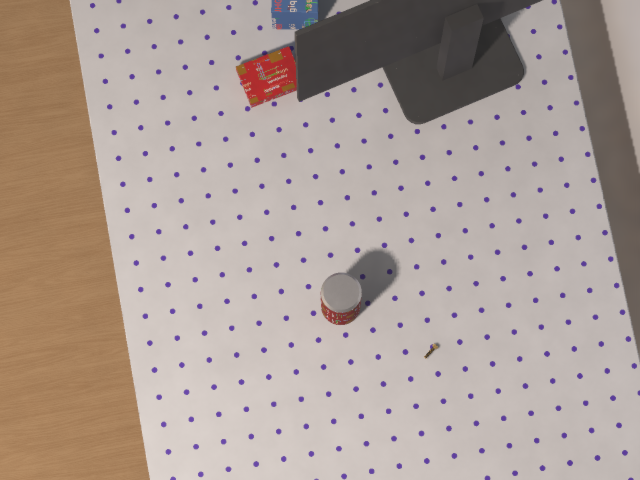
From where the picture was taken, the monitor located at (414, 52) is about 3.4m away.
Going straight from the monitor located at (414, 52) to the box located at (268, 76) covers 0.3m.
Straight-line distance, point (43, 391) to the can located at (341, 298): 0.9m.
Point (69, 31) and point (402, 105) are 1.0m apart.
